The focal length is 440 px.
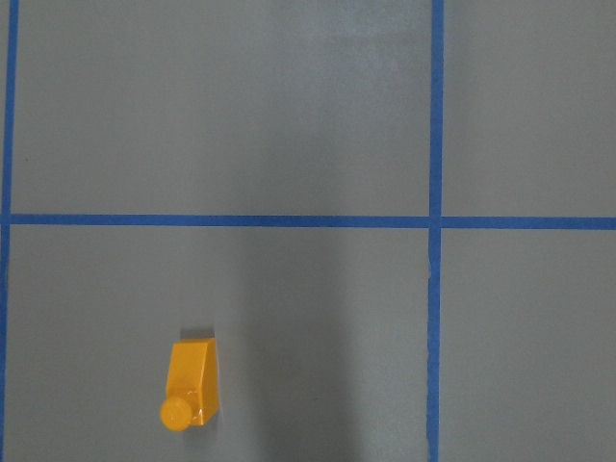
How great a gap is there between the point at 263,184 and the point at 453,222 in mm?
165

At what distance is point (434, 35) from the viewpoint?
14.67 inches

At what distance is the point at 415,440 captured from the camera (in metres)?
0.369

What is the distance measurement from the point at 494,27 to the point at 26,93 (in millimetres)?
427

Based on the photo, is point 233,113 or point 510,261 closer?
point 510,261

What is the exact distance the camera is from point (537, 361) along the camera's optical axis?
358 mm

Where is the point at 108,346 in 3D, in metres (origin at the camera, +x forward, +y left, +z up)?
(0.407, 0.184, -0.108)

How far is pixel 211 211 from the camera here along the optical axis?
39.6 cm

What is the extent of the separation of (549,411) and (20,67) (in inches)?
22.07

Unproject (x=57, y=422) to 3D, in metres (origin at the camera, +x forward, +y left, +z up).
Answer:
(0.412, 0.234, -0.179)

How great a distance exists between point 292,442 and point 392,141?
0.272 meters

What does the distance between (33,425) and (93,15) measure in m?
0.388

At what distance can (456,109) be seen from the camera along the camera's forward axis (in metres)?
0.369

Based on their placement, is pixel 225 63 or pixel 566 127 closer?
pixel 566 127

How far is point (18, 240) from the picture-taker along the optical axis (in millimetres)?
421

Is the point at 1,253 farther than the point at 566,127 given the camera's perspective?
Yes

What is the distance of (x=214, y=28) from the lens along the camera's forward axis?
1.307 ft

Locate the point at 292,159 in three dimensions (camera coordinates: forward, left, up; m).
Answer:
(0.387, 0.015, 0.061)

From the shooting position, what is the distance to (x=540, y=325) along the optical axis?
1.174ft

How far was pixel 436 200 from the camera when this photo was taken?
0.370m

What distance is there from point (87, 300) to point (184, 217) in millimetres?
121
